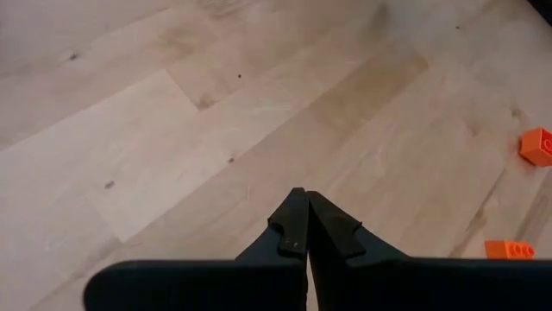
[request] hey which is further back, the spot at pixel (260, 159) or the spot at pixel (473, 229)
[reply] The spot at pixel (473, 229) is the more distant one.
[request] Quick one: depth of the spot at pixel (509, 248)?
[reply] Roughly 25.9 cm from the viewpoint.
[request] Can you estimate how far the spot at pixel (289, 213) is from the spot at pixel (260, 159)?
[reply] About 14.7 cm.
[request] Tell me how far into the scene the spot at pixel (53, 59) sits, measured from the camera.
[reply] The camera is 20.2 cm from the spot at pixel (53, 59).
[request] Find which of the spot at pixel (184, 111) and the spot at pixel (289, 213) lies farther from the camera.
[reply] The spot at pixel (184, 111), it's more distant.
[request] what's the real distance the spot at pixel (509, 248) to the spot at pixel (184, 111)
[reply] Estimated: 31.8 cm.
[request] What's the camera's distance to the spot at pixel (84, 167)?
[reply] Roughly 18.7 cm.
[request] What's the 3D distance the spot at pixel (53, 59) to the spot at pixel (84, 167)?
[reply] 8.7 cm or so.
